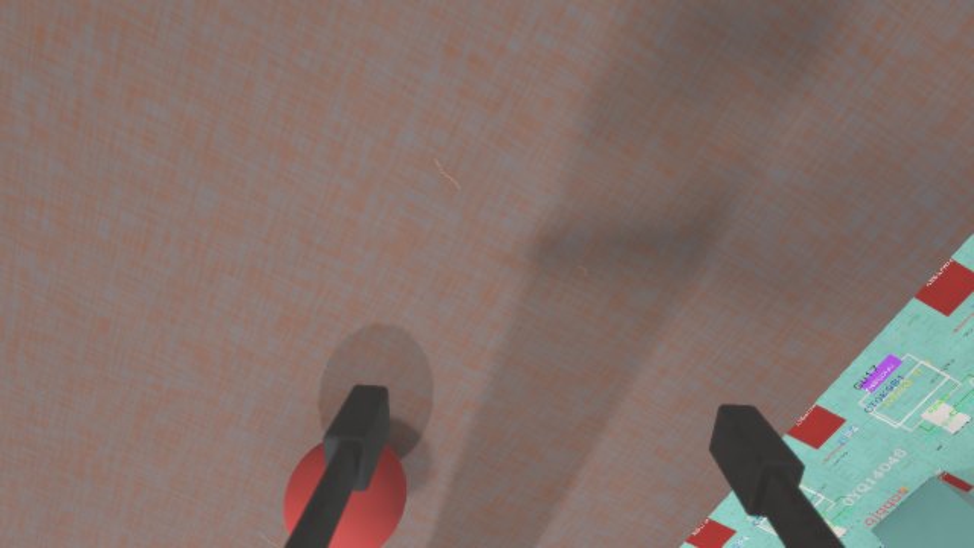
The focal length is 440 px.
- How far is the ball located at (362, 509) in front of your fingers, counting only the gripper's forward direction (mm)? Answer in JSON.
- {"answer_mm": 76}
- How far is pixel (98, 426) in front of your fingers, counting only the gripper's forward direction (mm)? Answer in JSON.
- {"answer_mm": 129}
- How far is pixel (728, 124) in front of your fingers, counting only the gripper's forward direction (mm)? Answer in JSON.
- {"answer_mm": 136}
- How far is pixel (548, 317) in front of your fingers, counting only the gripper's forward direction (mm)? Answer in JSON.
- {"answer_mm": 135}
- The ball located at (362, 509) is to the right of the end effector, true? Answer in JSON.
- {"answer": false}
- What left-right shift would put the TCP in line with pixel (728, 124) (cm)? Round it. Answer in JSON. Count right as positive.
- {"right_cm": 9}
